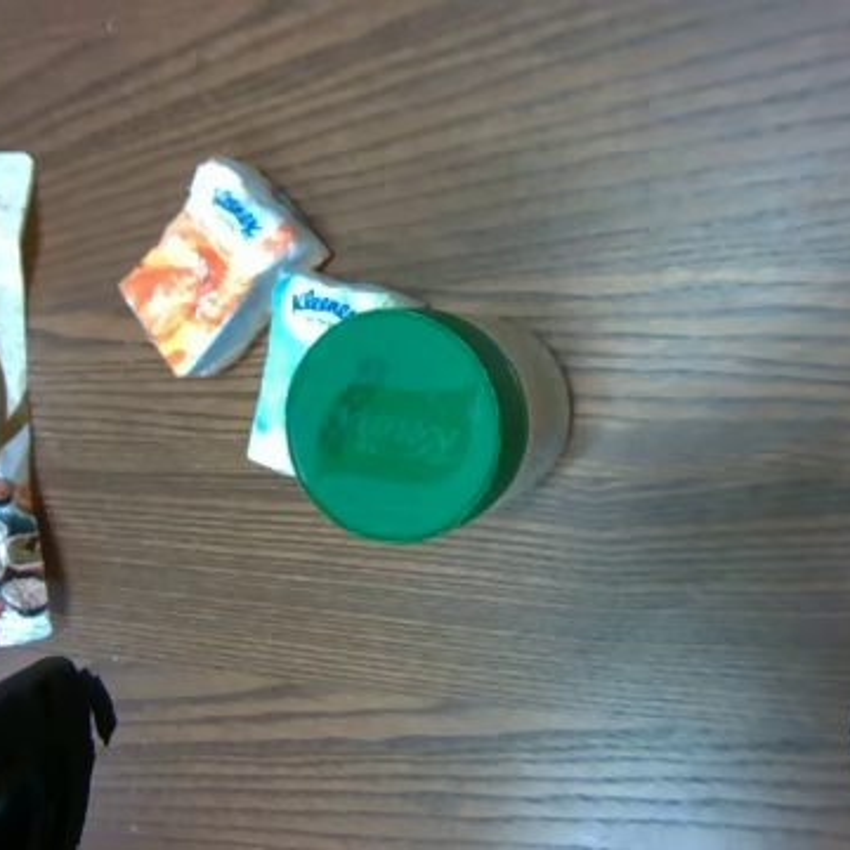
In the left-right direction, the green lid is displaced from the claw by 24 mm left.
